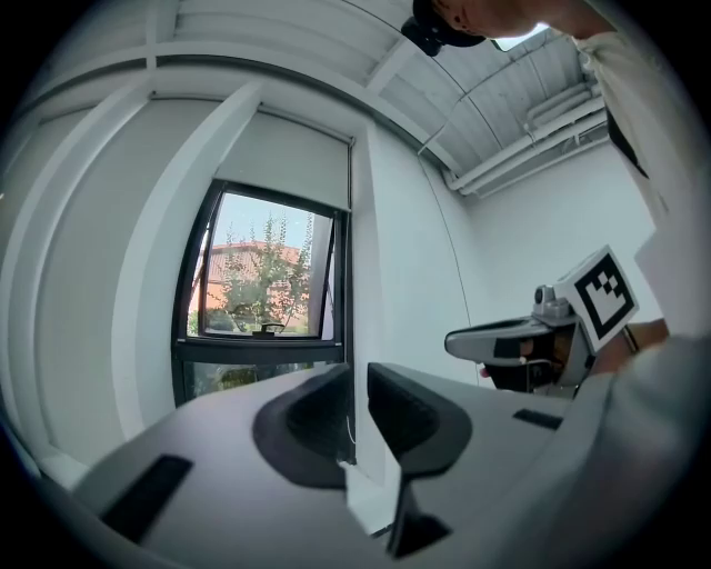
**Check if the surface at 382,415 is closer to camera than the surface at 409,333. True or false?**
True.

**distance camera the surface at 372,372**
Around 0.099 m.

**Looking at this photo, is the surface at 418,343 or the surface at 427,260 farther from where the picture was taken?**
the surface at 427,260

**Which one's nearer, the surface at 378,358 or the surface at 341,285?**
Going with the surface at 378,358.

